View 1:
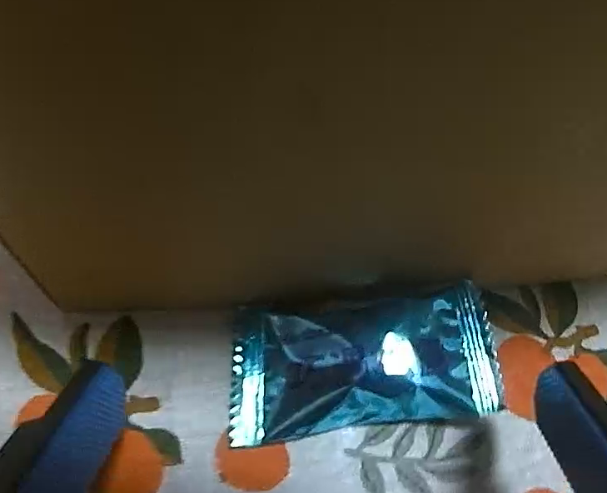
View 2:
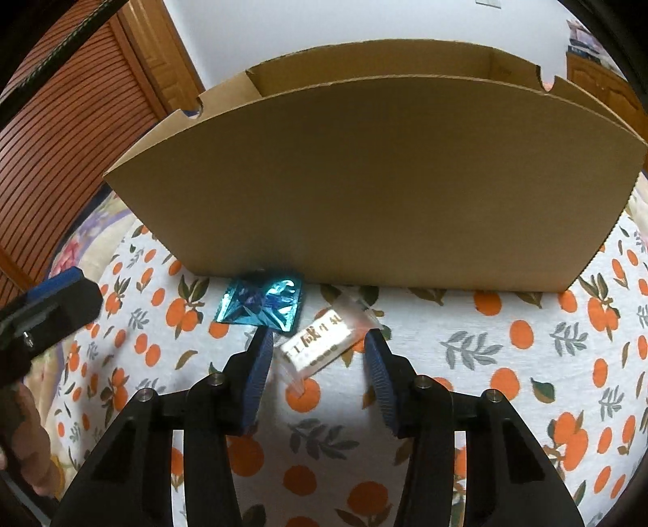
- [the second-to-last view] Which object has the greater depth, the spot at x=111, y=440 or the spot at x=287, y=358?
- The spot at x=287, y=358.
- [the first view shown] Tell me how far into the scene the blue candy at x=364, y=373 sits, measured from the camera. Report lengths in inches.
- 5.0 in.
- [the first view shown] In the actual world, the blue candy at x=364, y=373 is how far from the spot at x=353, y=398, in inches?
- 0.3 in.
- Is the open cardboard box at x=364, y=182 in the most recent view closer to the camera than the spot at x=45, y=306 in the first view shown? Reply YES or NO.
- YES.
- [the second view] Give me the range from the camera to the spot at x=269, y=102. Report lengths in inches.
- 2.6 in.
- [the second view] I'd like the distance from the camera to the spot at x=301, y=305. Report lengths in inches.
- 6.5 in.
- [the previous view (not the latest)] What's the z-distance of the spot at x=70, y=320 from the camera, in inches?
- 5.4 in.
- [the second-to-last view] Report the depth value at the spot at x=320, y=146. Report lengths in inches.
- 3.2 in.
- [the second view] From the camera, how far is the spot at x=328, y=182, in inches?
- 3.7 in.
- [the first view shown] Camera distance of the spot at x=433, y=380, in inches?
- 5.0 in.
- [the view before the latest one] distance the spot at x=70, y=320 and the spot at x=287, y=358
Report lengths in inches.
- 2.6 in.
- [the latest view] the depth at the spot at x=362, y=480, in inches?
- 3.6 in.
